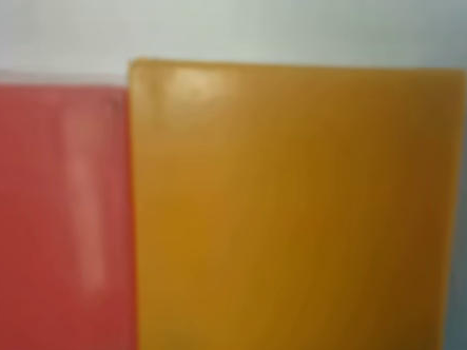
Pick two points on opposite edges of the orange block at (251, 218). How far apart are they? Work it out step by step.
True span ≈ 4.0 cm
Endpoints: (136, 215), (451, 225)
Span in the image = √((451 - 136)² + (225 - 215)²) = 315 px
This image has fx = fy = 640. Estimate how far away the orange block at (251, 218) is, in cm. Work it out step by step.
Distance from the camera = focal length × true span / span in the image = 640 × 4.0 / 315 = 8.1 cm
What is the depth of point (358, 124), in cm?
7.8
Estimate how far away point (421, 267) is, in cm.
8.3
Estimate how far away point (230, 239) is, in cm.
8.2
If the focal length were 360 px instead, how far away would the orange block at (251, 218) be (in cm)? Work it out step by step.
Distance from the camera = focal length × true span / span in the image = 360 × 4.0 / 315 = 4.6 cm
